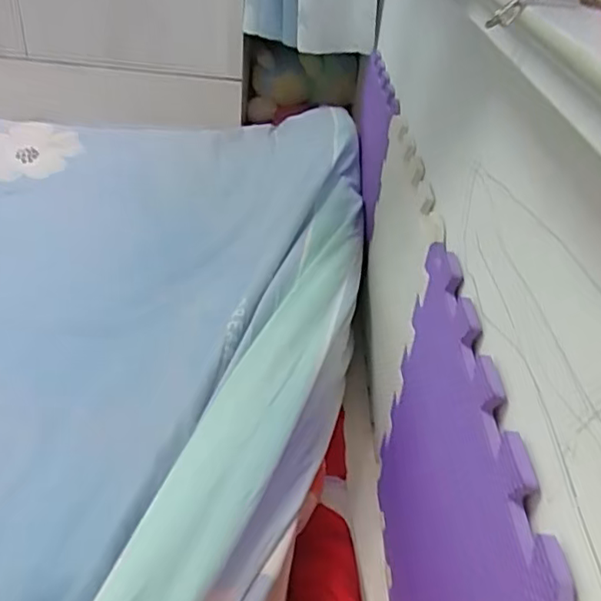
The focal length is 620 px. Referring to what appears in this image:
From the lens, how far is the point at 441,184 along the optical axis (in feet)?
1.73

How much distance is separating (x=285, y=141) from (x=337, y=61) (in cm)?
16.9

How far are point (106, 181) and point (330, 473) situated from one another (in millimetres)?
660

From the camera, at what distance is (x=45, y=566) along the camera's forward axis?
50.7 centimetres

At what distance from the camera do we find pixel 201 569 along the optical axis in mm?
416

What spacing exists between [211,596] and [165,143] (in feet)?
2.59

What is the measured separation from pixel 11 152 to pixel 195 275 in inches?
16.96

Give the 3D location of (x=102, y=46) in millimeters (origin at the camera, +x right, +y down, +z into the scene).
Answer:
(-292, -376, 911)

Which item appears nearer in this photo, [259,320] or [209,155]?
[259,320]

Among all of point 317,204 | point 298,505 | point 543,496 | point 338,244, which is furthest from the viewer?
point 317,204

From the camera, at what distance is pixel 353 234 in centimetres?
81.6

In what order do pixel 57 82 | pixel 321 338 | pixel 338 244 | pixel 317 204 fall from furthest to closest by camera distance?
pixel 57 82, pixel 317 204, pixel 338 244, pixel 321 338

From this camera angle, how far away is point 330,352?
24.96 inches

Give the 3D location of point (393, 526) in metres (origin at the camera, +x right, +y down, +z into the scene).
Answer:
(0.089, 0.213, 0.589)

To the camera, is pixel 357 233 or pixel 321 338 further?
pixel 357 233

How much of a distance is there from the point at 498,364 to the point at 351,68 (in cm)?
86.7

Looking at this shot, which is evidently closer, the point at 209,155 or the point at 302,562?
the point at 302,562

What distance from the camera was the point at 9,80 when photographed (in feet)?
3.39

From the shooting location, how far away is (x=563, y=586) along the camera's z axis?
253mm

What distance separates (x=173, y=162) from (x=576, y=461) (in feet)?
3.03

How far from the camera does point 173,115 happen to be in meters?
1.16

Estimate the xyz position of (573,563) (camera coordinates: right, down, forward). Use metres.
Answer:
(0.115, 0.110, 0.258)

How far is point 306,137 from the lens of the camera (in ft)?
3.27
